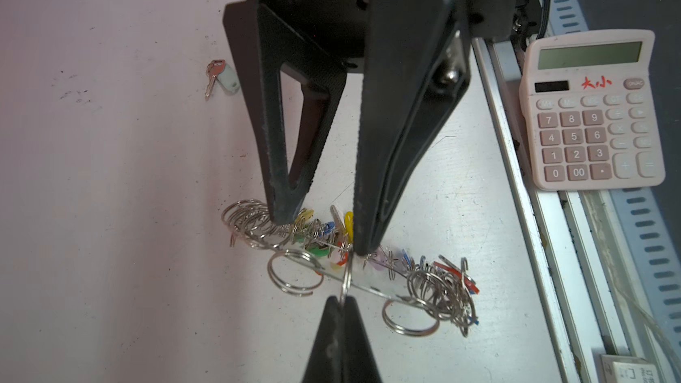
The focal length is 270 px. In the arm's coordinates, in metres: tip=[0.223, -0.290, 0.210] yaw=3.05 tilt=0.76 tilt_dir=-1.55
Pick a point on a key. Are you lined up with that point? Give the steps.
Key: pixel (217, 64)
Spot straight below the gripper: (360, 268)
Gap right in the image ≈ -0.184 m
Gap up in the image ≈ 0.239 m
Image right, in the arm's axes = (cos(yaw), sin(yaw)) = (cos(3.05), sin(3.05)) = (-0.996, 0.091)
Image up, in the arm's axes = (-sin(yaw), cos(yaw)) = (-0.091, -0.996)
Move = gap right × image right + gap up × image up = -0.184 × (-0.996, 0.091) + 0.239 × (-0.091, -0.996) = (0.162, -0.255) m
Target = tip + move = (0.223, -0.290) + (0.162, -0.255) = (0.385, -0.545) m
Length of the move = √(0.162² + (-0.255)²) = 0.302 m
Lined up (within 0.02 m)? 0.302 ≥ 0.02, so no
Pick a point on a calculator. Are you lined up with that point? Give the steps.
Calculator: pixel (585, 89)
Spot straight below the gripper: (360, 268)
Gap right in the image ≈ 0.236 m
Gap up in the image ≈ 0.164 m
Image right, in the arm's axes = (cos(yaw), sin(yaw)) = (cos(3.05), sin(3.05)) = (-0.996, 0.091)
Image up, in the arm's axes = (-sin(yaw), cos(yaw)) = (-0.091, -0.996)
Move = gap right × image right + gap up × image up = 0.236 × (-0.996, 0.091) + 0.164 × (-0.091, -0.996) = (-0.250, -0.142) m
Target = tip + move = (0.223, -0.290) + (-0.250, -0.142) = (-0.027, -0.432) m
Length of the move = √((-0.250)² + (-0.142)²) = 0.288 m
Lined up (within 0.02 m)? 0.288 ≥ 0.02, so no
